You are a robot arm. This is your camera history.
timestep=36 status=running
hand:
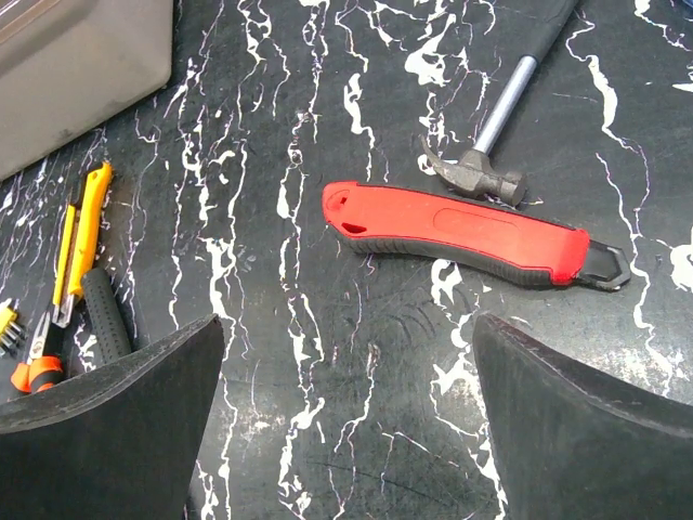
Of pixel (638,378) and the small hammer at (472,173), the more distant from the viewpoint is the small hammer at (472,173).
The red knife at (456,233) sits 23.2 cm from the camera.
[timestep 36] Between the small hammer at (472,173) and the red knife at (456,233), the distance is 3.7 cm.
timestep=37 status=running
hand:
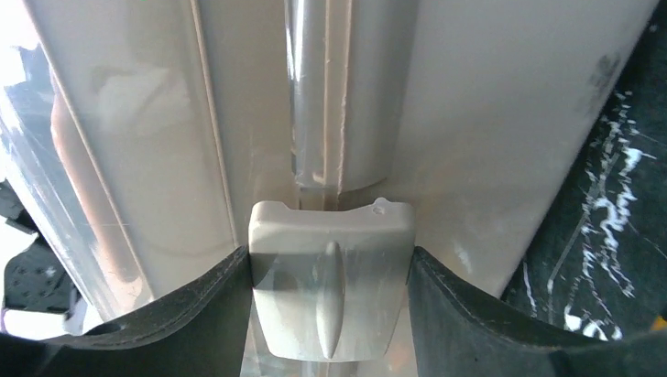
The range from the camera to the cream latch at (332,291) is 13.6 cm.
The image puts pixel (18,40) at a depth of 11.0 cm.
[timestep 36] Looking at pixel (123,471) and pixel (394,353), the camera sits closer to pixel (123,471).
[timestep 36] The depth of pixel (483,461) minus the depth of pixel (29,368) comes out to -13.3 cm.
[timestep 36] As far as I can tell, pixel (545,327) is 21.6 cm from the camera.
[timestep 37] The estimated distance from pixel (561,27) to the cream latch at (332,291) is 11.0 cm.
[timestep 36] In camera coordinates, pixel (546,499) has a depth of 9.2 cm.
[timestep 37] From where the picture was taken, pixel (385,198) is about 15.1 cm away.
